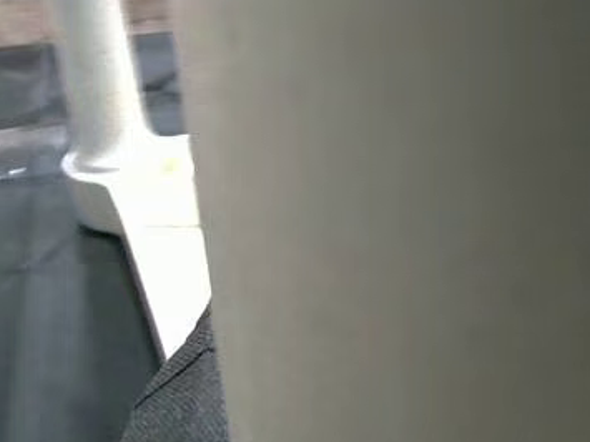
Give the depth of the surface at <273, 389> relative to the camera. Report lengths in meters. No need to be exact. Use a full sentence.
The depth of the surface at <273, 389> is 0.06 m.

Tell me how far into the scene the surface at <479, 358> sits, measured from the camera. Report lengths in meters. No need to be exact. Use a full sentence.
Along the camera's viewing axis, the surface at <479, 358> is 0.05 m out.

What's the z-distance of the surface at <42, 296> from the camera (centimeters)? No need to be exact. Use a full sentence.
Measured from the camera, the surface at <42, 296> is 32 cm away.

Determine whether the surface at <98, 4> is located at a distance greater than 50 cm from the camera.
No.

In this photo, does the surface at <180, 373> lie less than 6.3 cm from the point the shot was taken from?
No.

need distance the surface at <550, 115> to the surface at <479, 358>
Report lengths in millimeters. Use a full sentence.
The surface at <550, 115> and the surface at <479, 358> sit about 20 mm from each other.

